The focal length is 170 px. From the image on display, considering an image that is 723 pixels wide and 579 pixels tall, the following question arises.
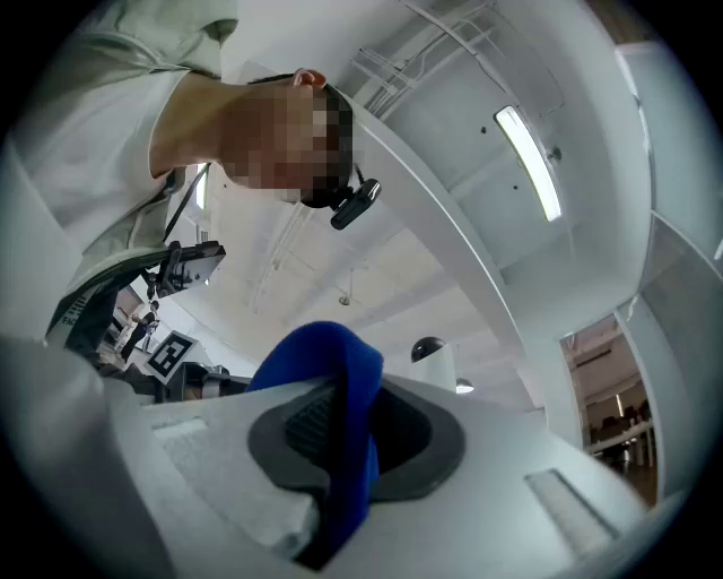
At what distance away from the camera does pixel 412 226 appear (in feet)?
3.006

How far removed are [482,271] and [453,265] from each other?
0.216 meters

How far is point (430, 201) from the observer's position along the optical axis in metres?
0.801

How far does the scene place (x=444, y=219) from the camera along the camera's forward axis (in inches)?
33.24

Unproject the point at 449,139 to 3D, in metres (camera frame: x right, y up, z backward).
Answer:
(1.067, 1.825, -1.575)

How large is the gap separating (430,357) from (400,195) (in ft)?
2.732

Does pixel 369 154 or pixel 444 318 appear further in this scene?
pixel 444 318

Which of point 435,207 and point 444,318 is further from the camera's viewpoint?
point 444,318

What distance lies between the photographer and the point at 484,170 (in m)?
1.665

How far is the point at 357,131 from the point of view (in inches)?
25.59

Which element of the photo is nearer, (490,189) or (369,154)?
(369,154)

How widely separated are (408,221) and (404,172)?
0.260m

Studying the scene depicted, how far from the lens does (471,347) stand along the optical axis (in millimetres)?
3638

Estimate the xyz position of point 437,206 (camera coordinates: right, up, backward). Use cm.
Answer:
(39.8, 43.0, -80.8)

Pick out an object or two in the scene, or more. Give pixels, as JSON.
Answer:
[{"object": "cloth", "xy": [359, 396]}]

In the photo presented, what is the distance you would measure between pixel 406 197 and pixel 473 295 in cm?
86.1

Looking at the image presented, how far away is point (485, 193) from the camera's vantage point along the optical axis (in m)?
1.925

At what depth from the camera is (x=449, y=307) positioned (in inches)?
123.13
